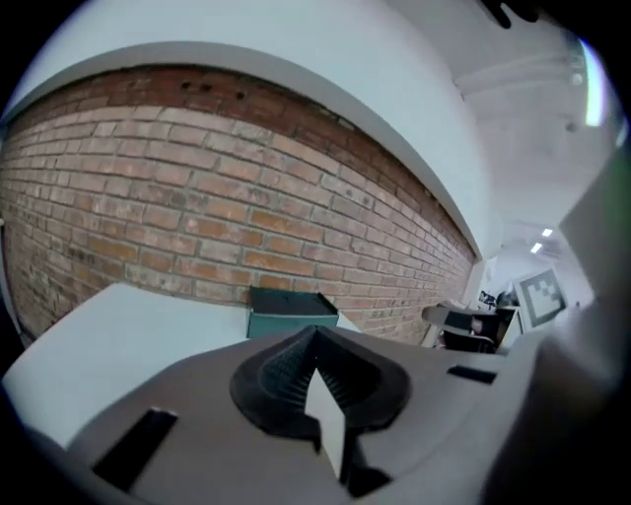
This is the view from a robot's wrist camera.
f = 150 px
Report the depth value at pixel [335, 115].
42.7 centimetres
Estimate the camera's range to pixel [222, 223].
37.4 centimetres
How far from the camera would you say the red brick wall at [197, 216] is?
34.1 centimetres
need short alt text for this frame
Fisheye gripper view of a dark green box-like object on a white surface by a brick wall.
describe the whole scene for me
A fisheye view looks over a gripper mount with a dark, ridged piece at the bottom center. Beyond it are a white surface and a dark green, box-like object in front of a brick wall with a white band above. On the right, the room opens up with ceiling lights, some dark furniture or equipment and a tilted panel with a blocky square pattern.
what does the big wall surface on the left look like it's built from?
Brick and mortar
